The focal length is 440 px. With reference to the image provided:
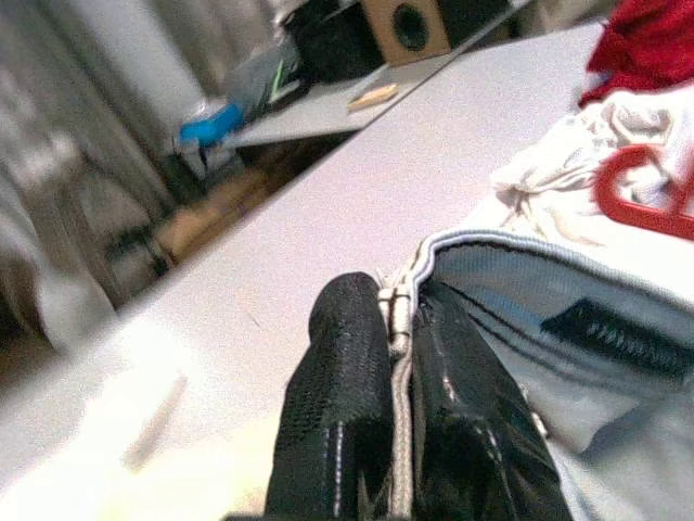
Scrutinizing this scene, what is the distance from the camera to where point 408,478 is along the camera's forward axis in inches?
2.52

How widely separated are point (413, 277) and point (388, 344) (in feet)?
0.067

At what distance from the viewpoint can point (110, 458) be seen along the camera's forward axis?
16.24 inches

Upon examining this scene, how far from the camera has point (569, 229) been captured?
1.230 ft

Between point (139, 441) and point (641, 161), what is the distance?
0.525m

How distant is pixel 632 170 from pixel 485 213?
5.42 inches

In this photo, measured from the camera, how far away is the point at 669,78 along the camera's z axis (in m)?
0.448

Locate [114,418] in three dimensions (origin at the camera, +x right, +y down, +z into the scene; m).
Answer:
(-0.254, 0.164, 0.464)

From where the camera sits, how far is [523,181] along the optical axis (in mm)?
438

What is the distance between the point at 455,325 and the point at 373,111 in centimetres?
96.6

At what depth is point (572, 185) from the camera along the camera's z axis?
40.7cm

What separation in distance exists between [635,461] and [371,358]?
8.90 inches

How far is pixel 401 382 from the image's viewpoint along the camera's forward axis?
0.071 metres

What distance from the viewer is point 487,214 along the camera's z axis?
46.4cm

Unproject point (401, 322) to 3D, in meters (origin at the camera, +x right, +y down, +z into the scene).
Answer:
(0.009, 0.010, 0.077)

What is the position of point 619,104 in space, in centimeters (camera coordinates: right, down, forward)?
(27.4, -16.4, 44.6)

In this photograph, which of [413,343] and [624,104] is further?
[624,104]

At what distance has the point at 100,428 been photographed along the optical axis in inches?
18.14

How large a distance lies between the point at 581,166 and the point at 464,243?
37.6cm
